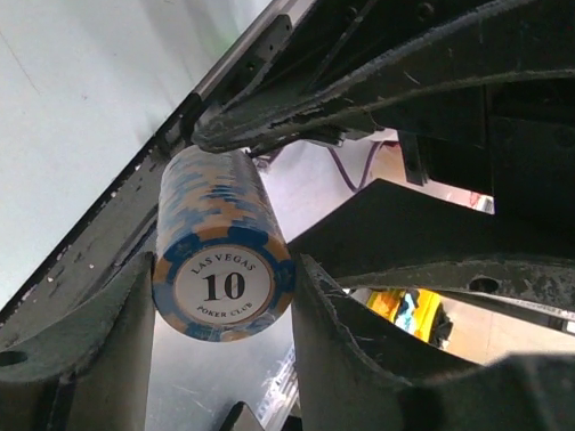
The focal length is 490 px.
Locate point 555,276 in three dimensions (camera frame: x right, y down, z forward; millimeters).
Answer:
(83, 19, 164)

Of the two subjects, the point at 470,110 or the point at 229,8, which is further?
the point at 229,8

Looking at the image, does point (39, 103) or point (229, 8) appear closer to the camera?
point (39, 103)

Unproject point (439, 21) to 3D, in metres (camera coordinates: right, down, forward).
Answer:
(0.045, -0.059, 0.151)

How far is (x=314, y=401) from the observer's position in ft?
0.334

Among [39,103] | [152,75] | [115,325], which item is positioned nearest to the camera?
[115,325]

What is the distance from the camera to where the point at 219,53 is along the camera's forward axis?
478mm

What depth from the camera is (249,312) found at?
13.8 cm

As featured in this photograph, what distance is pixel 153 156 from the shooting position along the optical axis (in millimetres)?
422

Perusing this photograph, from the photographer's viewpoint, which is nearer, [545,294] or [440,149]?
[545,294]

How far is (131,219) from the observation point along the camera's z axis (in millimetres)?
417

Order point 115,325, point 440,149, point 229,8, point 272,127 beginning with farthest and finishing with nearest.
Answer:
point 229,8 → point 440,149 → point 272,127 → point 115,325

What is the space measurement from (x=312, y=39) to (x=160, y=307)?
0.106 metres

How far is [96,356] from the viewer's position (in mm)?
69

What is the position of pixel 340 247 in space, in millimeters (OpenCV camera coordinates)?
(19, 12, 187)

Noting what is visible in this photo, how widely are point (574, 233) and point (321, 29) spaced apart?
0.107m

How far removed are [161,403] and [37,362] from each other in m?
0.491

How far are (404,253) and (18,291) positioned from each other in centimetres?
28.7

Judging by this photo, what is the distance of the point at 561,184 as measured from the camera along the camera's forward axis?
0.163 m

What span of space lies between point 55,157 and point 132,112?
0.081 meters

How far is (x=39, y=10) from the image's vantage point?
30.2 cm

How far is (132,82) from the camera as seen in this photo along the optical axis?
387 millimetres

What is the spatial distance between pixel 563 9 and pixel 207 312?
11.4 centimetres
